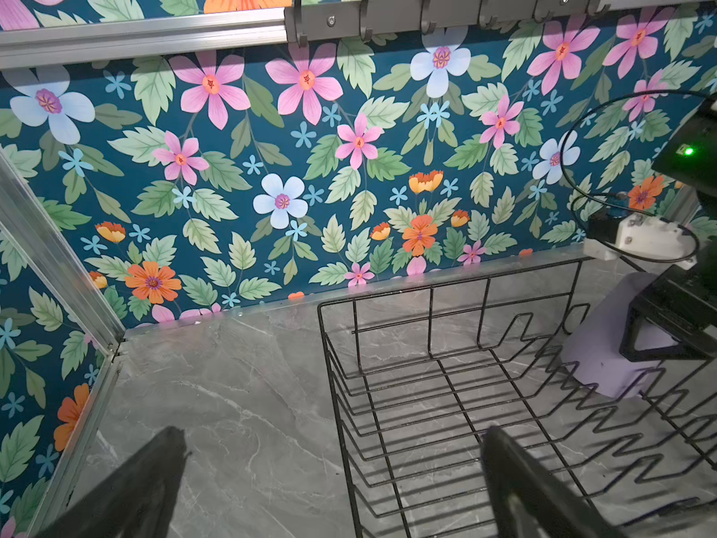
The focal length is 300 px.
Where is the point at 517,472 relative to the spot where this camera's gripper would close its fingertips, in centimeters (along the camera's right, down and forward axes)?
(4.8, -0.5, -1.6)

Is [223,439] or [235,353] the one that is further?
[235,353]

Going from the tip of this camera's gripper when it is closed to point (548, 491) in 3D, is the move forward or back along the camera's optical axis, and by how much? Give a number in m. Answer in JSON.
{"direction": "back", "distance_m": 0.024}

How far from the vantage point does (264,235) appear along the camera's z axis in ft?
1.668

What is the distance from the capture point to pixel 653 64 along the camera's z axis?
1.729 ft

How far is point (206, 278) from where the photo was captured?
0.524 meters

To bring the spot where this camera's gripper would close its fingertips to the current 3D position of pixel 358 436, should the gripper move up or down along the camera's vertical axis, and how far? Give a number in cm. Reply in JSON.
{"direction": "down", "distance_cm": 14.8}

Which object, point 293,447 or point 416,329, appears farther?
point 416,329

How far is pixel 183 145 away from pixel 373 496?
0.482m

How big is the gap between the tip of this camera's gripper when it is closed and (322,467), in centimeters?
31.5

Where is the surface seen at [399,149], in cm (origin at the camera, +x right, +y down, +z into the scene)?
(6.3, -18.0, 49.3)

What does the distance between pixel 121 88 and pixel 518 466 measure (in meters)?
0.499

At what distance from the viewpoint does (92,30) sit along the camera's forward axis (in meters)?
0.295

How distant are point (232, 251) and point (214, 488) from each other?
0.325 meters

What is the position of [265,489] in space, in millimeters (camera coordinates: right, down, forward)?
(-108, 239, 336)

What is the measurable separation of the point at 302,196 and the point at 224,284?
21.4cm

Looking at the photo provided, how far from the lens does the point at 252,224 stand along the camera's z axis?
49.3 cm

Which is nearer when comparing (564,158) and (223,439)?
(223,439)

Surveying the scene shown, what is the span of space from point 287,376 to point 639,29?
71.6 cm

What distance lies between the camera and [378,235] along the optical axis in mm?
571

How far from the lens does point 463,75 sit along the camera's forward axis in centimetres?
45.7

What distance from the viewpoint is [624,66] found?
0.516m

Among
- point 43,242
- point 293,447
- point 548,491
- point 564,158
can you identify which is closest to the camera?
point 548,491

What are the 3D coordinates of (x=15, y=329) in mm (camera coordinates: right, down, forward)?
(-464, 76, 363)

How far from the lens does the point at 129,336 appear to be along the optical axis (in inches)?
20.64

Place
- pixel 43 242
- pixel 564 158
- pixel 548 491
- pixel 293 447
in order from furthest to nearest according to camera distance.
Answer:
pixel 564 158
pixel 43 242
pixel 293 447
pixel 548 491

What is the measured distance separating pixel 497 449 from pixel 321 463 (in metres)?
0.333
